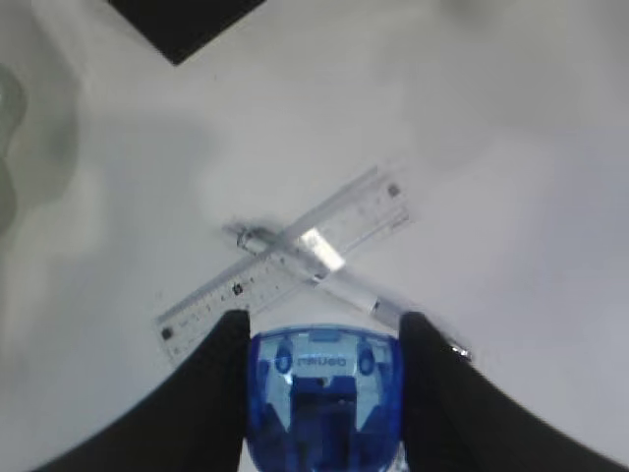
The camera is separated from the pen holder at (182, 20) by 0.26 metres.
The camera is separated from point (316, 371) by 0.11 metres.
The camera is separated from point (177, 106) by 0.29 metres.
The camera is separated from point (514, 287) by 0.25 metres.
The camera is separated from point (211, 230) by 0.28 metres.
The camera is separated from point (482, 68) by 0.26 metres.
